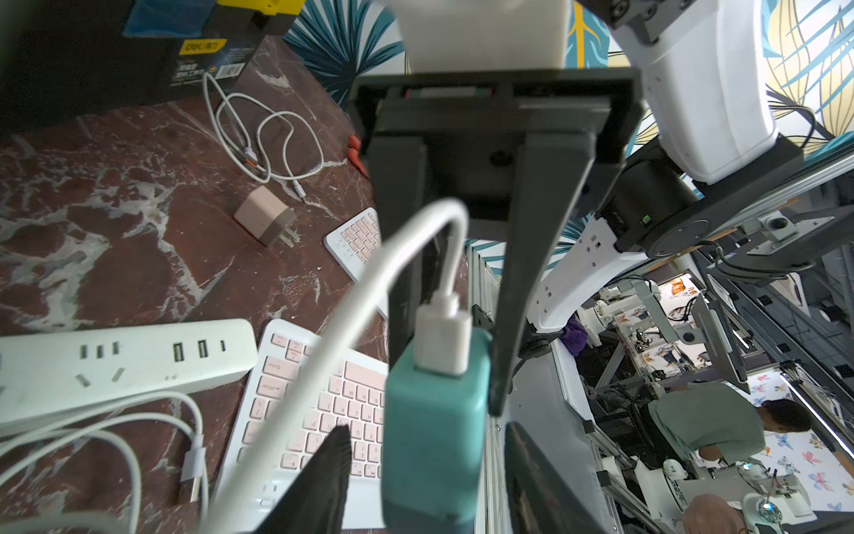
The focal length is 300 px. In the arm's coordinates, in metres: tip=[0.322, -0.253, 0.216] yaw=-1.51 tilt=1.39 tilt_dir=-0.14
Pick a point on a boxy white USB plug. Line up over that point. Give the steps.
Boxy white USB plug: pixel (441, 342)
Going straight down, the gripper lands at: (191, 525)
Error right in the image ≈ -0.025 m (measured in the arm's xy plane; from this camera angle, the point appears right of the landing spot)
Error up in the image ≈ 0.007 m
Image right, in the arm's axes = (cos(yaw), sin(yaw)) = (cos(-1.51), sin(-1.51)) = (0.061, -0.998)
Image up, in the arm's axes = (-sin(yaw), cos(yaw)) = (0.998, 0.061)
Move = error right · image right + error up · image up = -0.025 · (0.061, -0.998) + 0.007 · (0.998, 0.061) = (0.005, 0.025) m
New position = tip + move = (0.322, -0.253) + (0.005, 0.025) = (0.327, -0.228) m
Length of the move = √(0.005² + 0.025²) = 0.025 m
Lined up already (within 0.02 m)? 0.025 ≥ 0.02, so no
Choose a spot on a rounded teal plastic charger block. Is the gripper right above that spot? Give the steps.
Rounded teal plastic charger block: pixel (434, 438)
Going straight down, the gripper lands at: (191, 525)
Error right in the image ≈ -0.016 m (measured in the arm's xy plane; from this camera angle, the point appears right of the landing spot)
Error up in the image ≈ -0.009 m (measured in the arm's xy plane; from this camera angle, the point appears above the landing spot)
Image right, in the arm's axes = (cos(yaw), sin(yaw)) = (cos(-1.51), sin(-1.51)) = (0.061, -0.998)
Image up, in the arm's axes = (-sin(yaw), cos(yaw)) = (0.998, 0.061)
Move = error right · image right + error up · image up = -0.016 · (0.061, -0.998) + (-0.009) · (0.998, 0.061) = (-0.010, 0.015) m
New position = tip + move = (0.322, -0.253) + (-0.010, 0.015) = (0.312, -0.238) m
Length of the move = √((-0.010)² + 0.015²) = 0.018 m
Lined up (within 0.02 m)? 0.018 < 0.02, so yes
